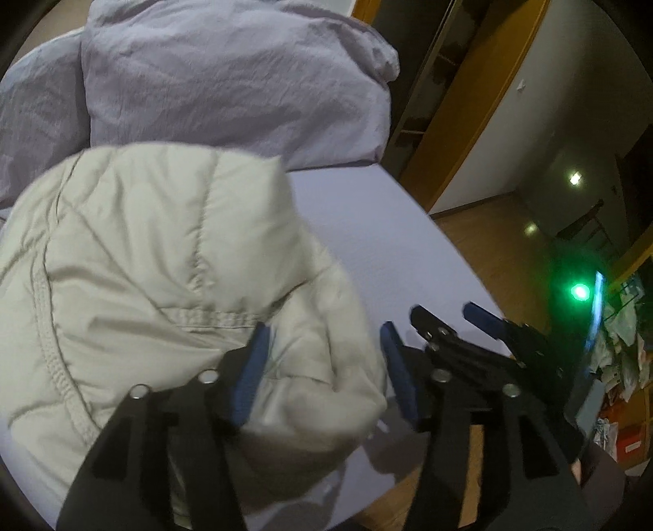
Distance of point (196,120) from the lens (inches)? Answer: About 11 in
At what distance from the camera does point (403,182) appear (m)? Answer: About 1.55 m
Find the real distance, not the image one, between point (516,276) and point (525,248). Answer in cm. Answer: About 69 cm
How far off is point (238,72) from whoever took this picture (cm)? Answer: About 25 cm
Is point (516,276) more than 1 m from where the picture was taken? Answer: Yes
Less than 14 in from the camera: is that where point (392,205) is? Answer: No
